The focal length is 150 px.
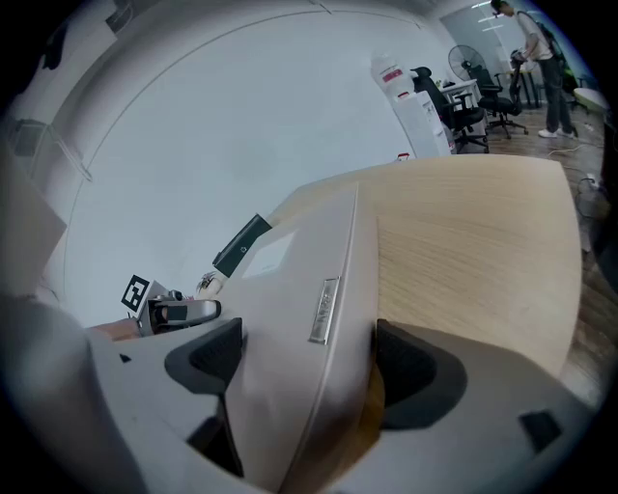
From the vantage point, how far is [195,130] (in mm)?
579

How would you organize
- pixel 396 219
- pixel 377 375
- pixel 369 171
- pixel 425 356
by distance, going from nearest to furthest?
pixel 425 356 < pixel 377 375 < pixel 396 219 < pixel 369 171

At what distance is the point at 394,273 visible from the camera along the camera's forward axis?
121 mm

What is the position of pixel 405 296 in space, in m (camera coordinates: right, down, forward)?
(0.075, 0.039, 0.101)

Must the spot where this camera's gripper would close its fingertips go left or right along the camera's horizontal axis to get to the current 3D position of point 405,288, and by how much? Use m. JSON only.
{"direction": "right", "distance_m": 0.084}

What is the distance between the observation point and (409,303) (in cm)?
9.4

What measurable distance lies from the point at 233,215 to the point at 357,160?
97.7cm

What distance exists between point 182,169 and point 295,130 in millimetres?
733

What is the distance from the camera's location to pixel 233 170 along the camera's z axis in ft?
2.430

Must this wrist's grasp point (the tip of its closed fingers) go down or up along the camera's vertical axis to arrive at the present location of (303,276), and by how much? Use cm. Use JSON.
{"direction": "up", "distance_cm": 3.4}

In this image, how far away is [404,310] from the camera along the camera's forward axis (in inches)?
3.68

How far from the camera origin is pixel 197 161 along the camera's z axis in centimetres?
64.8

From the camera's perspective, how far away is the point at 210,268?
85.9cm

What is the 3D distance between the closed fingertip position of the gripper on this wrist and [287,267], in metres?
0.040

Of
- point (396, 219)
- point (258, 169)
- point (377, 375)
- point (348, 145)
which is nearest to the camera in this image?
point (377, 375)

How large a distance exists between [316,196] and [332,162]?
644mm

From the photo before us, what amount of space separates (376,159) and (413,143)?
1.897 feet

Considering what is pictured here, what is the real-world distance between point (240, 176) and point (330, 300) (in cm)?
93.4

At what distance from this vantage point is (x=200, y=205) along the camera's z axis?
28.83 inches

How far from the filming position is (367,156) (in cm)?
101.2

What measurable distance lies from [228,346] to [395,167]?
0.378 metres

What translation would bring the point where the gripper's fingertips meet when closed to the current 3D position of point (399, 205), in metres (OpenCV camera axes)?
(0.129, -0.111, 0.072)

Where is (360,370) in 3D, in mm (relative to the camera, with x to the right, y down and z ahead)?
(26, 64, 61)

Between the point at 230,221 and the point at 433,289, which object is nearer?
the point at 433,289

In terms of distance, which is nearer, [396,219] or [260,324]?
[260,324]

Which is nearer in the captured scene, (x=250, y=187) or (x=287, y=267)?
(x=287, y=267)

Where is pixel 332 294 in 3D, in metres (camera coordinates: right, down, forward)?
(0.011, 0.024, 0.073)
